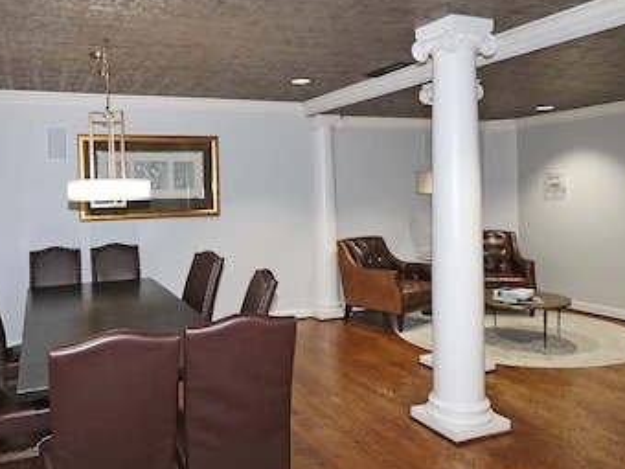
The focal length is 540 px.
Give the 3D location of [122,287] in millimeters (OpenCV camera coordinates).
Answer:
(-1478, 405, 4049)

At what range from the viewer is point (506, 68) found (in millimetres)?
3883

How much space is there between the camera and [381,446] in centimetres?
320

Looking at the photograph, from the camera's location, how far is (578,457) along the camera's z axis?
311cm

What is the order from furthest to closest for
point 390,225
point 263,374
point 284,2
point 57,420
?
point 390,225 → point 284,2 → point 263,374 → point 57,420

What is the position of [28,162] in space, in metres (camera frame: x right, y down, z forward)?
(-2.65, -0.67, 4.74)

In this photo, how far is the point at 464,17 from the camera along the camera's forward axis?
3.01 meters

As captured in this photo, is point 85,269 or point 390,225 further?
point 390,225

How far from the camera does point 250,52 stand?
11.8 ft

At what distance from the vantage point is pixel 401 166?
6.77 m

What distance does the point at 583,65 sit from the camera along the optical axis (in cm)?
389

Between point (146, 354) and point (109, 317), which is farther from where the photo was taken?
point (109, 317)

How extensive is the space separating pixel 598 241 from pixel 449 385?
154 inches

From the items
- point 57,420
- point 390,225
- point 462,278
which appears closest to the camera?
point 57,420

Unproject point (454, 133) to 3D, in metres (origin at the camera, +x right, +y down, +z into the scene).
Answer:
(0.81, -0.59, 3.18)

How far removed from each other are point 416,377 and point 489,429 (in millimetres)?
1015

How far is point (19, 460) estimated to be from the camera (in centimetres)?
288

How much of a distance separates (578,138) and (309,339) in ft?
12.8

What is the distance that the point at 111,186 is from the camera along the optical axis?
9.64 feet

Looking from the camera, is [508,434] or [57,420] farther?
[508,434]

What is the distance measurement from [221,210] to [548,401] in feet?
11.1

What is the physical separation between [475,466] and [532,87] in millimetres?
3192

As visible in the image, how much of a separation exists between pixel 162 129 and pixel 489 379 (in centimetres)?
369
